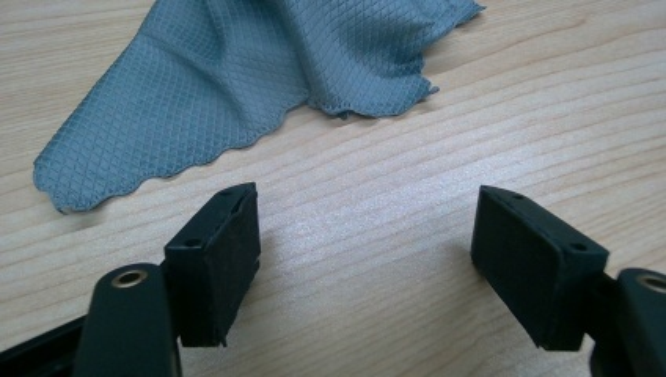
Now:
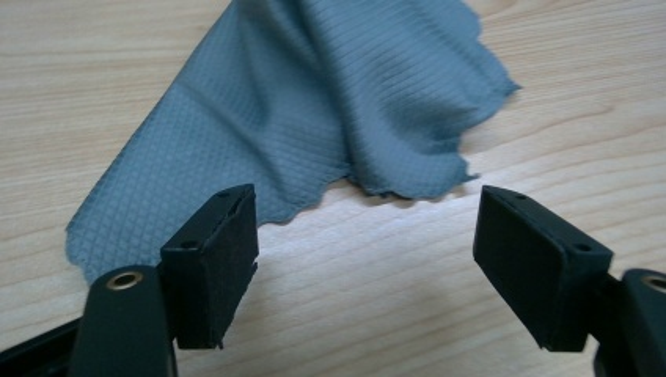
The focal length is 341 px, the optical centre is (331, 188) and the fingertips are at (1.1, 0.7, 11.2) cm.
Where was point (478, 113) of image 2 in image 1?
[434, 29]
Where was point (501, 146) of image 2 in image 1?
[466, 65]
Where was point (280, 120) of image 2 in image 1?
[235, 50]
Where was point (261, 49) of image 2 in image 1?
out of view
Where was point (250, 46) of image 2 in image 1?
out of view
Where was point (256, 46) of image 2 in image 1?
out of view
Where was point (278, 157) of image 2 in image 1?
[237, 87]
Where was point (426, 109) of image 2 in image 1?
[379, 26]
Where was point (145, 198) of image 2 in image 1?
[110, 135]
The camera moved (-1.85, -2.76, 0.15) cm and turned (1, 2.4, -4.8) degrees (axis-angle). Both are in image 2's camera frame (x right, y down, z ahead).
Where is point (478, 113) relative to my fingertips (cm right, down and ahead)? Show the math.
Match in image 1: (434, 29)
Lens distortion: small
Without the rotation = (434, 29) rotated by (-1, -2.4, 4.8) degrees = (430, 46)
Disparity in y = 46 - 113 = -67 px
Pixels from centre = 46 - 188 = -142 px
Depth = (focal length * move down - pixels from centre * move ahead) / disparity = (341 * (-2.76) - (-142) * 0.15) / (-67) = (-941.16 - (-21.3)) / (-67) = -919.86 / (-67) = 13.7 cm
Right of the camera = (x - centre x) * depth / focal length = (478 - 331) * 13.7 / 341 = 5.9 cm
Down from the camera = (y - centre y) * depth / focal length = (113 - 188) * 13.7 / 341 = -3.0 cm
From the fingertips = (right, down, depth) - fingertips = (5.9, -3.0, 13.7) - (1.1, 0.7, 11.2) = (4.8, -3.7, 2.5) cm
If I closed now, would that point be between the fingertips? no
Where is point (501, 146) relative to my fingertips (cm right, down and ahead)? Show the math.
Match in image 1: (466, 65)
Lens distortion: small
Without the rotation = (466, 65) rotated by (-1, -2.4, 4.8) degrees = (458, 84)
Disparity in y = 84 - 146 = -62 px
Pixels from centre = 84 - 188 = -104 px
Depth = (focal length * move down - pixels from centre * move ahead) / disparity = (341 * (-2.76) - (-104) * 0.15) / (-62) = (-941.16 - (-15.6)) / (-62) = -925.56 / (-62) = 14.9 cm
Right of the camera = (x - centre x) * depth / focal length = (501 - 331) * 14.9 / 341 = 7.4 cm
Down from the camera = (y - centre y) * depth / focal length = (146 - 188) * 14.9 / 341 = -1.8 cm
From the fingertips = (right, down, depth) - fingertips = (7.4, -1.8, 14.9) - (1.1, 0.7, 11.2) = (6.3, -2.5, 3.7) cm
If I closed now, would that point be between the fingertips? no
